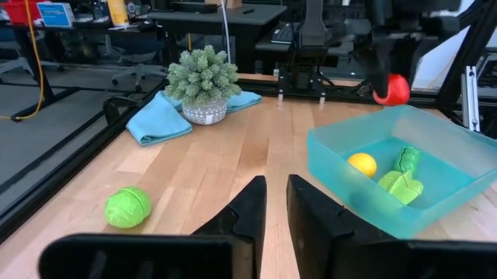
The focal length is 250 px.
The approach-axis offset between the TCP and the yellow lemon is 25 cm.
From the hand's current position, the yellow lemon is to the right.
